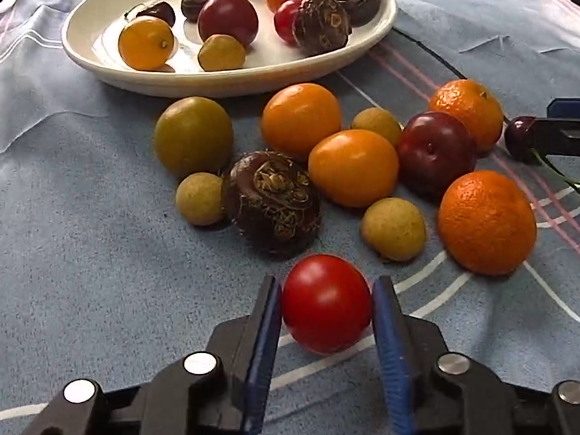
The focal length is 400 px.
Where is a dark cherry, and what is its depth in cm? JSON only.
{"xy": [517, 135], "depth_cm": 19.8}
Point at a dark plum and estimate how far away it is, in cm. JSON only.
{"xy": [435, 153], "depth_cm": 17.0}
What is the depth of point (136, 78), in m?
0.188
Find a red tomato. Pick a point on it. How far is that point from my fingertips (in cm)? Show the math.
Where the fingertips would meet: pixel (324, 294), depth: about 13.1 cm
Red tomato: pixel (326, 303), depth: about 11.1 cm
Forward = object depth - fingertip depth = 11.1 - 13.1 = -2.0 cm
Right of the fingertips: about 0.1 cm
Down from the fingertips: about -0.3 cm
Total distance = sqrt(forward^2 + right^2 + down^2) = sqrt((-2.0)^2 + 0.1^2 + (-0.3)^2) = 2.0 cm
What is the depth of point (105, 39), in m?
0.261
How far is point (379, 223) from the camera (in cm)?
15.4
